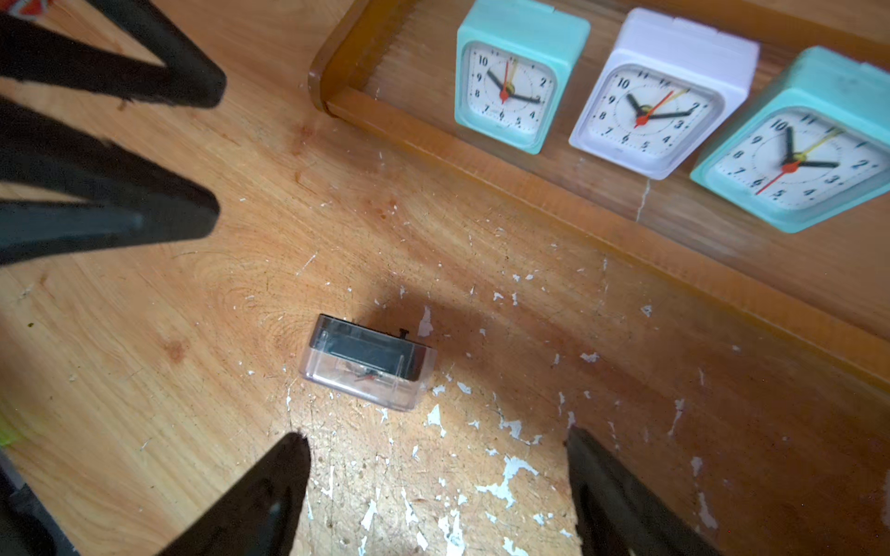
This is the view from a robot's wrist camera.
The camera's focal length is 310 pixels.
If the robot picked up the teal clock at pixel 520,41, it would carry it to the white square clock at pixel 678,72 by moving it to the right in the frame.
If the robot picked up the white square clock at pixel 678,72, it would carry it to the white dial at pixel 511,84 by moving it to the left in the frame.
